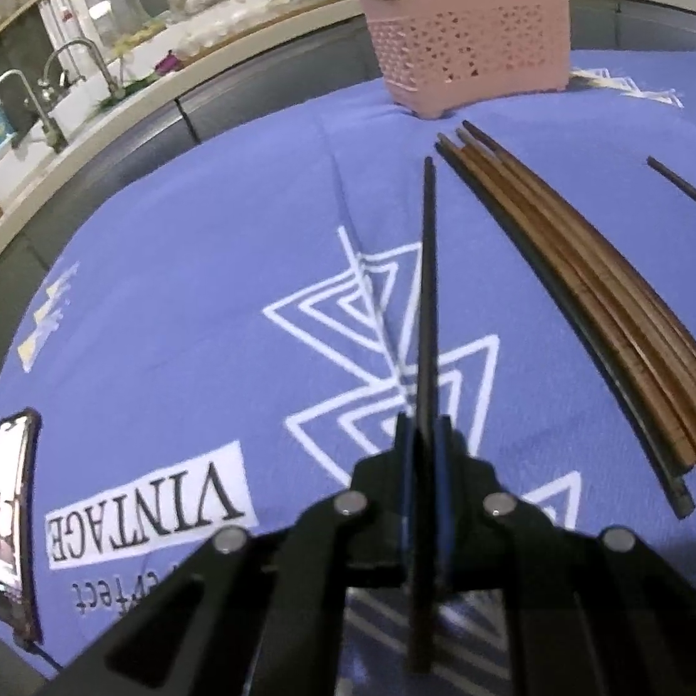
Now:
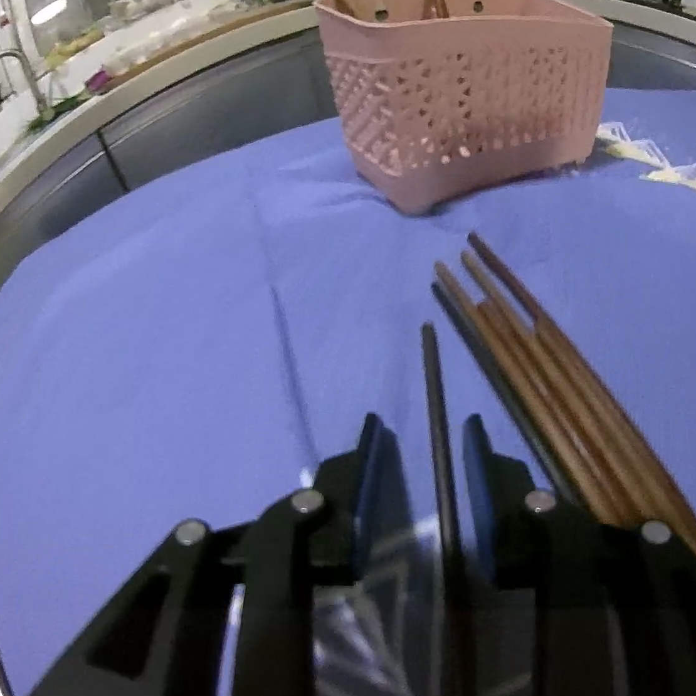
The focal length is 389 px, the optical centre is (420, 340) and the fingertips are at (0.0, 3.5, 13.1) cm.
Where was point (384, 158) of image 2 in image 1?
[407, 80]
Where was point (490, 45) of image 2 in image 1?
[479, 5]
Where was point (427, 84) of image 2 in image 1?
[430, 31]
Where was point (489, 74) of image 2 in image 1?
[479, 24]
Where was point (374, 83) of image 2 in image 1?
[396, 32]
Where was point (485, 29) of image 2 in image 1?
out of view
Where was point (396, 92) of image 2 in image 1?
[409, 36]
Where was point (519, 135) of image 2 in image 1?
[504, 65]
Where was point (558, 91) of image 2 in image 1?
[533, 35]
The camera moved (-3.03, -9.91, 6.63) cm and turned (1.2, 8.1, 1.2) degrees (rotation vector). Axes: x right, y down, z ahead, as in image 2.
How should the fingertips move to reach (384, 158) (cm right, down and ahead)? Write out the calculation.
In image 1: (407, 80)
Lens distortion: too large to triangulate
Depth by eye ≈ 18.2 cm
Right of the camera ≈ -1.8 cm
Down from the camera ≈ -9.3 cm
Offset = (right, down, depth) - fingertips = (-1.8, -9.3, 18.2) - (0.0, 3.5, 13.1) = (-1.8, -12.8, 5.1) cm
Between the fingers? no
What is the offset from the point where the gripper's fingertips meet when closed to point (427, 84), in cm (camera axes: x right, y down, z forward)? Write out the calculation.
In image 1: (430, 31)
Lens distortion: large, but it mostly cancels out here
With the camera's turn undone = (430, 31) rotated by (-1.2, -8.1, -1.2) degrees = (369, 42)
Parallax in x = 369 - 427 = -58 px
Pixels from centre = 369 - 420 = -51 px
Depth = (focal length · move right - pixels from centre · move ahead) / parallax = (389 · (-3.03) - (-51) · 6.63) / (-58) = (-1178.67 - (-338.13)) / (-58) = -840.54 / (-58) = 14.5 cm
Right of the camera ≈ 0.3 cm
Down from the camera ≈ -11.3 cm
Offset = (right, down, depth) - fingertips = (0.3, -11.3, 14.5) - (0.0, 3.5, 13.1) = (0.3, -14.8, 1.4) cm
Between the fingers? no
